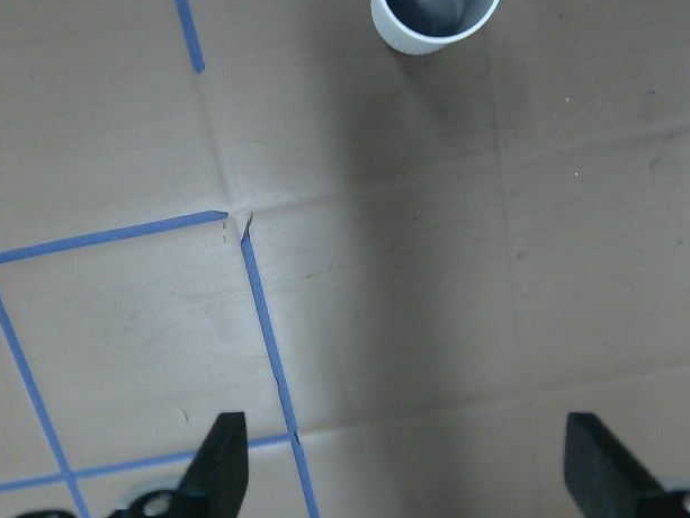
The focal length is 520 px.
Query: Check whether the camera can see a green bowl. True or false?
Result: false
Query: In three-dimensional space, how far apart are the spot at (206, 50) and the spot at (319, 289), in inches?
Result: 8.9 inches
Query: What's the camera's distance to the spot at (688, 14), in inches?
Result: 16.7 inches
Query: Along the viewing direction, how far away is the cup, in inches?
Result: 16.6 inches
